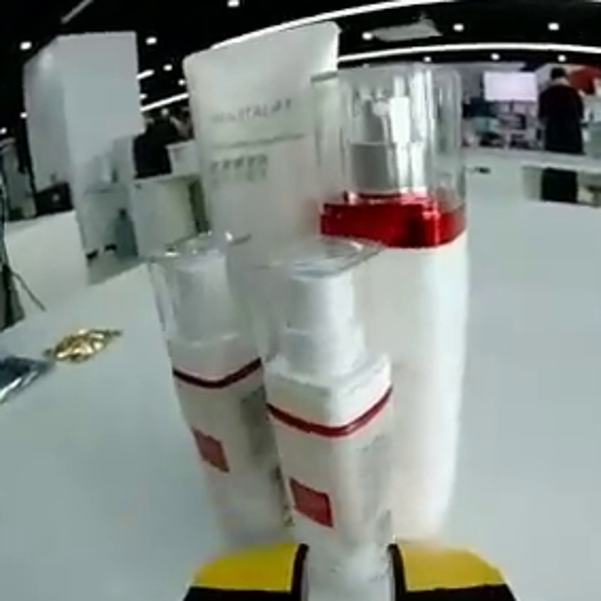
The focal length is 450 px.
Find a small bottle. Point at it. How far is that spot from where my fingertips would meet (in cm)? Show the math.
Where the fingertips would meet: at (385, 532), depth ≈ 12.8 cm
Small bottle: at (328, 387), depth ≈ 10.6 cm
Ahead = object depth - fingertip depth = 10.6 - 12.8 = -2.2 cm
Right of the fingertips ≈ -1.6 cm
Down from the fingertips ≈ -4.6 cm
Distance = sqrt(ahead^2 + right^2 + down^2) = sqrt((-2.2)^2 + (-1.6)^2 + (-4.6)^2) = 5.3 cm
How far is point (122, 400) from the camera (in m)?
0.285
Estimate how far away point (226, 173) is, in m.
0.137
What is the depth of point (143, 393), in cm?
29.0
